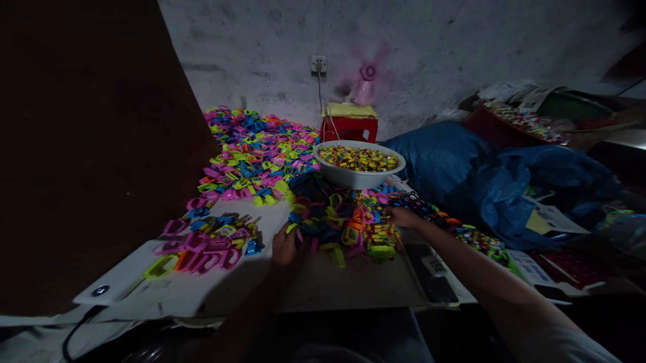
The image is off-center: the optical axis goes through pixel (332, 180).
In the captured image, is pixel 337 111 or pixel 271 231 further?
pixel 337 111

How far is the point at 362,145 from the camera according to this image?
709 millimetres

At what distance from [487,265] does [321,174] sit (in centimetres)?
53.5

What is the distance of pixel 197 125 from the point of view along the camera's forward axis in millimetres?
599

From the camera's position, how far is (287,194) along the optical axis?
1.927 feet

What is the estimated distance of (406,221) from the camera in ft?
1.473

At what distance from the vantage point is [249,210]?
54.5cm

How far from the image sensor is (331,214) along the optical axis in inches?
19.47

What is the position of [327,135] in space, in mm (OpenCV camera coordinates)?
(-27, -317, 840)

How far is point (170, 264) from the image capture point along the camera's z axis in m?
0.370

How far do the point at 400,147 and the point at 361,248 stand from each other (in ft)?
2.061

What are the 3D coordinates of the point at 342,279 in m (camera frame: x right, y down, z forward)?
(0.023, 0.307, 0.373)

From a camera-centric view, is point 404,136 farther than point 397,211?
Yes

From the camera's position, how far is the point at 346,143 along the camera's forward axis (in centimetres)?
72.2

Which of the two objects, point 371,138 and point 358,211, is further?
point 371,138

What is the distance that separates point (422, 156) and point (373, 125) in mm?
352

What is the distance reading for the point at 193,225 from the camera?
1.469 ft

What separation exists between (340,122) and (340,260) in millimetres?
770

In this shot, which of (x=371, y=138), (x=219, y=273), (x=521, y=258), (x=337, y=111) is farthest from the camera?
(x=371, y=138)

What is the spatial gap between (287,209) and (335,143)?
1.406ft

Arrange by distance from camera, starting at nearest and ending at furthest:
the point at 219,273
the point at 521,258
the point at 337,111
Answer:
the point at 219,273
the point at 521,258
the point at 337,111

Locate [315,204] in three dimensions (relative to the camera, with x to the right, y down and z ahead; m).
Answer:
(-0.060, 0.108, 0.544)

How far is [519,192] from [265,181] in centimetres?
75.5
